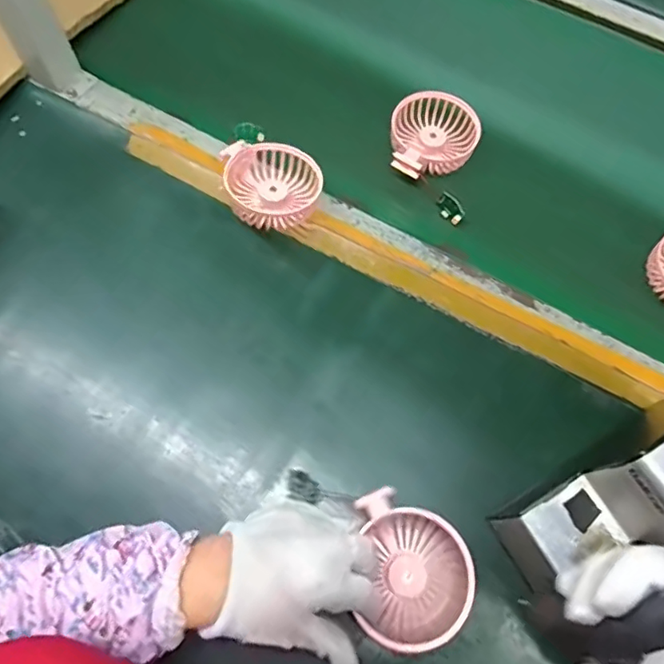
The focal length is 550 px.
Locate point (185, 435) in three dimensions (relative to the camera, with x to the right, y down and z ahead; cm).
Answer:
(-11.9, 8.4, 45.4)

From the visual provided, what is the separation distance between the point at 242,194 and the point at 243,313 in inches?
4.71

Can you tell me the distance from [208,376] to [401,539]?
206 mm

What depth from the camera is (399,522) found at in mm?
422

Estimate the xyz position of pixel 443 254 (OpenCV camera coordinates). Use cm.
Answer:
(10.8, -7.5, 51.9)

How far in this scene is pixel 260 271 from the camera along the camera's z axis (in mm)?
505

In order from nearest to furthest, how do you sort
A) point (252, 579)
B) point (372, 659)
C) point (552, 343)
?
point (252, 579) → point (372, 659) → point (552, 343)

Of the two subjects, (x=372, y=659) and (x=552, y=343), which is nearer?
(x=372, y=659)

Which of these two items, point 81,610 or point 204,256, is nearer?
point 81,610

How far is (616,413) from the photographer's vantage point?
1.486 feet

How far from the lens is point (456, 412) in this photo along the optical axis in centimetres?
45.6

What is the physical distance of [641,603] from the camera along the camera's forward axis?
21.5 centimetres

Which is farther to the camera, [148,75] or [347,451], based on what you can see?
[148,75]

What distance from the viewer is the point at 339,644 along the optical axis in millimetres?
356

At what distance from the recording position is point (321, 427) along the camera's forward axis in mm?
453

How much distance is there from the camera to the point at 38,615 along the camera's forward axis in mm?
334

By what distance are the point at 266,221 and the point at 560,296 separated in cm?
49.7

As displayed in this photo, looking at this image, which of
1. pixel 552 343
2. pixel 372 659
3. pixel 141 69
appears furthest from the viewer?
pixel 141 69

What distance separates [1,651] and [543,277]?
0.753 m

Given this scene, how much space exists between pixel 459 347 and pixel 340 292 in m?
0.117

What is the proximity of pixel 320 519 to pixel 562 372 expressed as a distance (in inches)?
9.61

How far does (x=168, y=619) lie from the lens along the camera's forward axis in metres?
0.335

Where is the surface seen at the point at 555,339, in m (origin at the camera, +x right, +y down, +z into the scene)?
(0.199, 0.007, 0.480)
